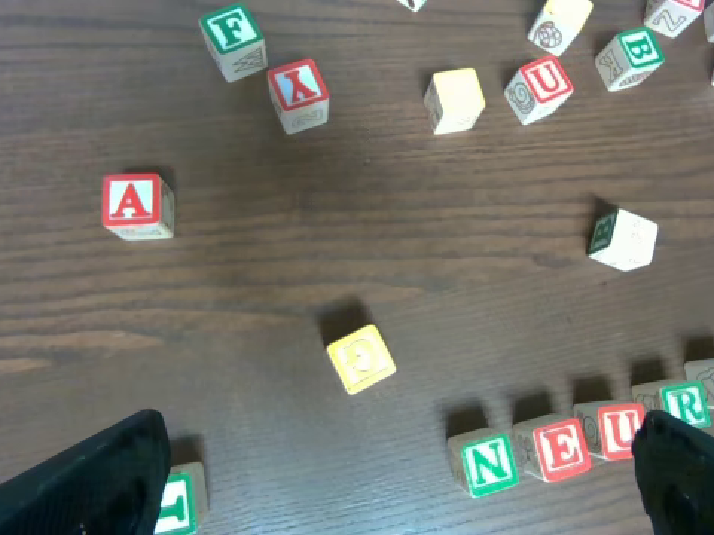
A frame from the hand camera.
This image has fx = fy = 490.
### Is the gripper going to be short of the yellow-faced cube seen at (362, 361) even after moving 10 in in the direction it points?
no

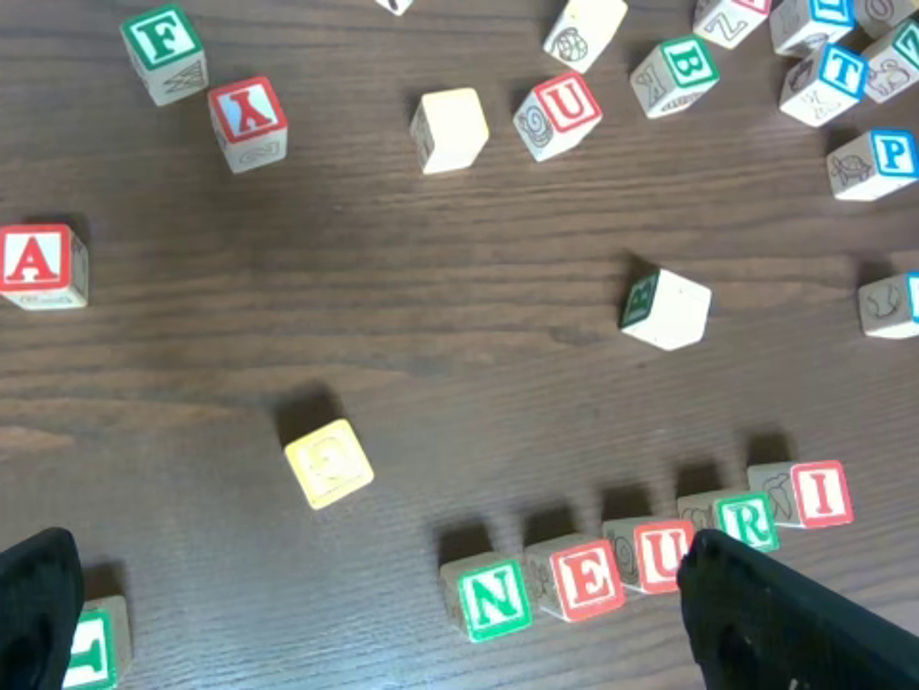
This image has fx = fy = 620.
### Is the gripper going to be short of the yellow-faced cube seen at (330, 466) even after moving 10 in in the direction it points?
no

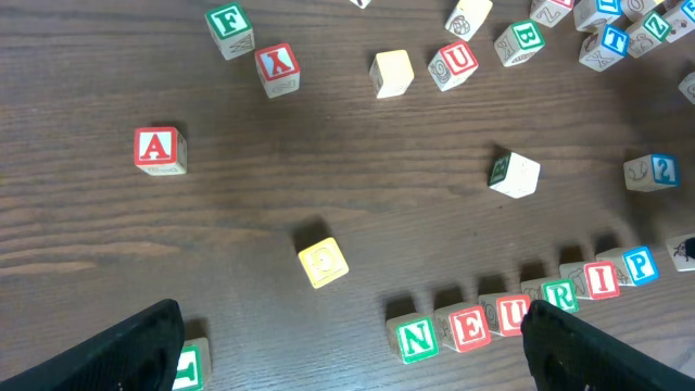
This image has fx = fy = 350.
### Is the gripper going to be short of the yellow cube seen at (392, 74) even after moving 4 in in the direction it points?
yes

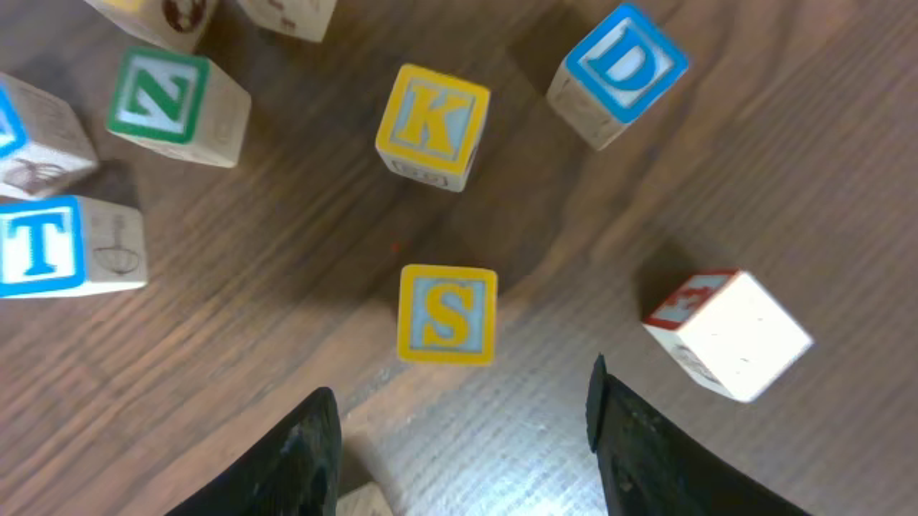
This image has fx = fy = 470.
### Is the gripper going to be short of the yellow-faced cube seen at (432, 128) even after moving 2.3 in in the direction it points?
yes

